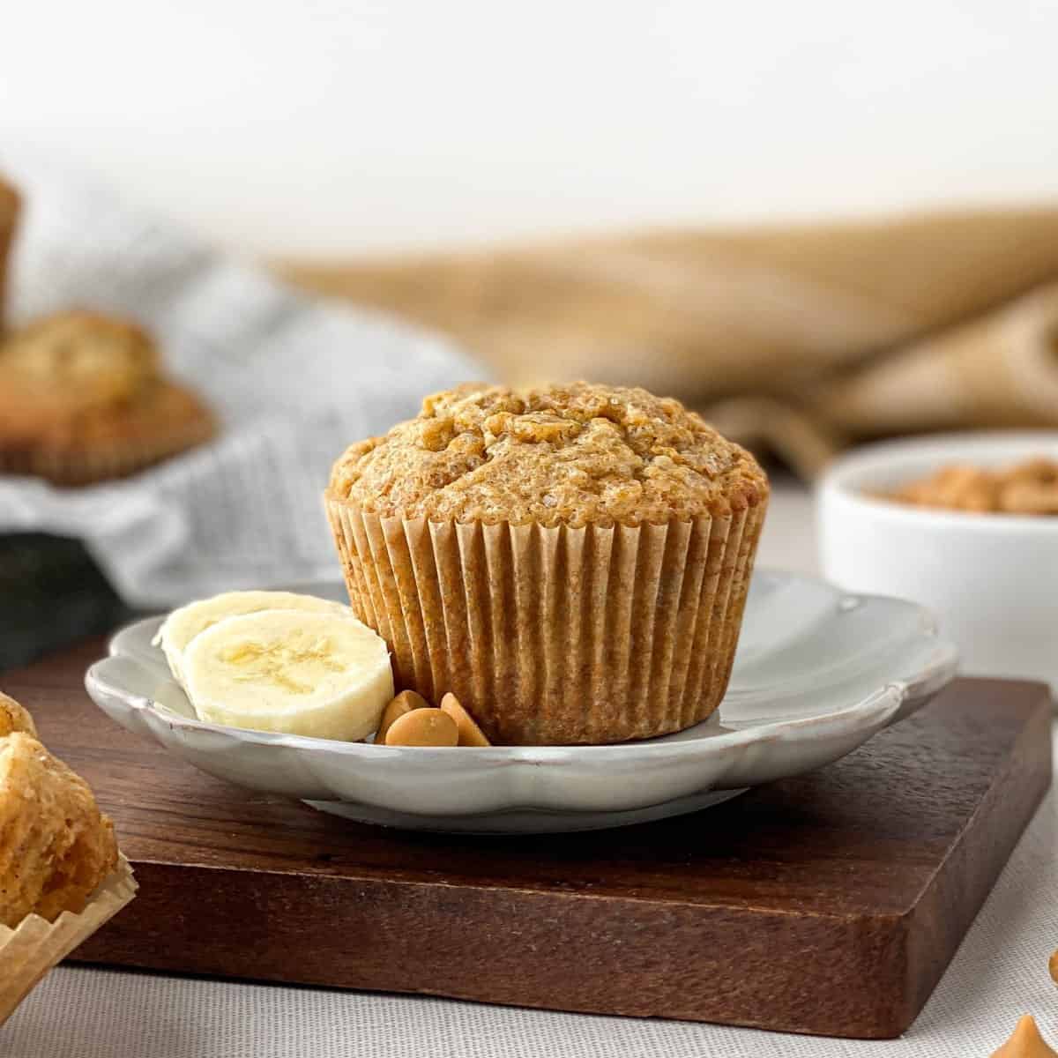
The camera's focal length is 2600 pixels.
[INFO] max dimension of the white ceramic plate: 13.6 cm
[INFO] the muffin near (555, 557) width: 7.2 cm
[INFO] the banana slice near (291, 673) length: 3.5 cm
